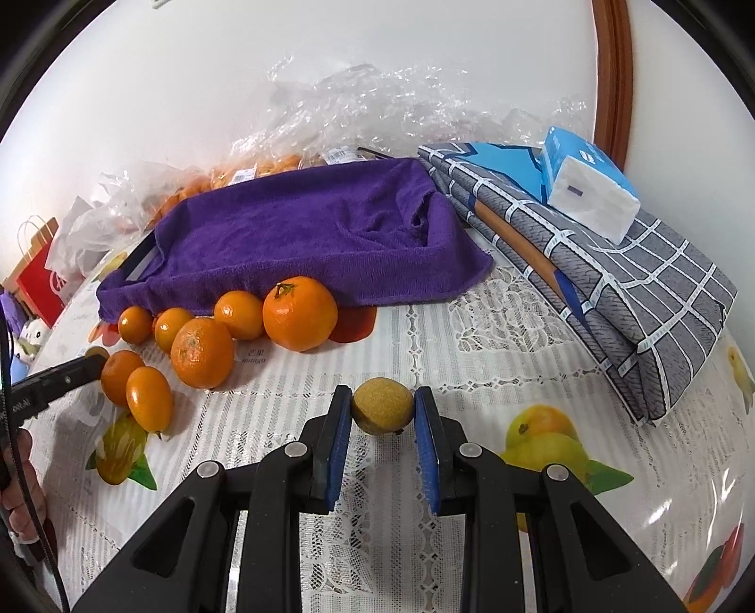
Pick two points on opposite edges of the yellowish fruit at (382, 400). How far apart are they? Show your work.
True span ~ 2.2 cm
Endpoints: (380, 377), (385, 433)
Span in pixels = sqrt((385 - 380)**2 + (433 - 377)**2) = 56 px
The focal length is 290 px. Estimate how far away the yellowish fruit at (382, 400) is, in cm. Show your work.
Distance from the camera = focal length * true span / span in pixels = 290 * 2.2 / 56 = 11.4 cm
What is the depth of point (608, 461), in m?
0.098
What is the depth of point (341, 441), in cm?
8.4
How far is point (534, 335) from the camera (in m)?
0.158
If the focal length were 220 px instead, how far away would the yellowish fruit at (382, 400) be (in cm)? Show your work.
Distance from the camera = focal length * true span / span in pixels = 220 * 2.2 / 56 = 8.6 cm
